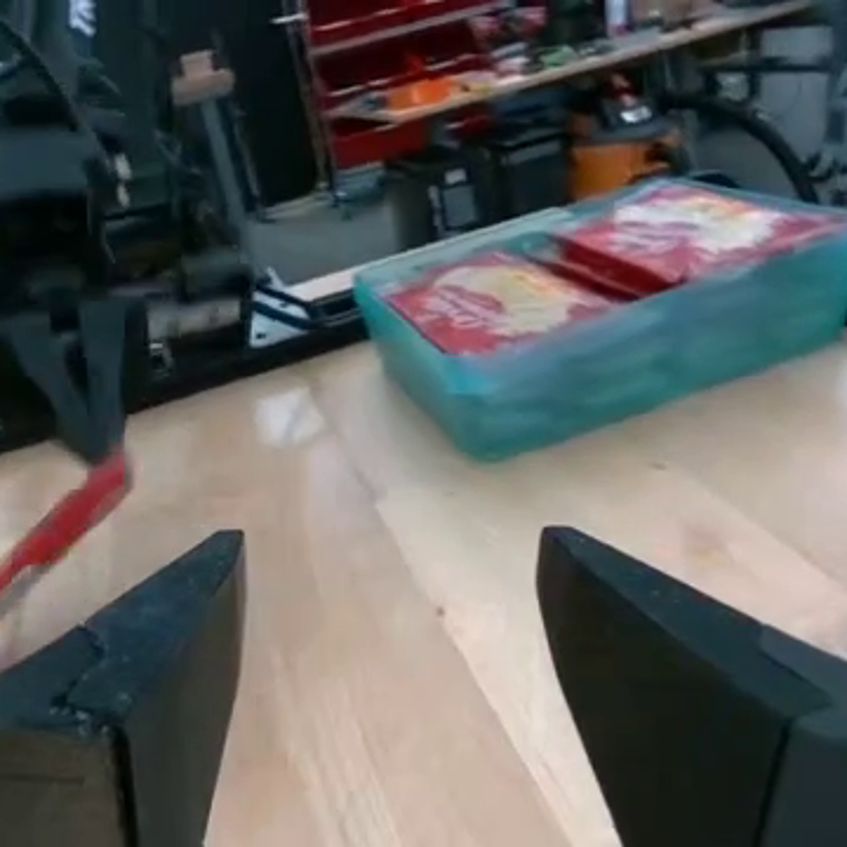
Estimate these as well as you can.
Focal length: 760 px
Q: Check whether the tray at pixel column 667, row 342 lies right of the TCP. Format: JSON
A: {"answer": true}
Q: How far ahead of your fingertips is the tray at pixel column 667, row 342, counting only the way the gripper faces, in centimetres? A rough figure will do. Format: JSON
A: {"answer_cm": 29}
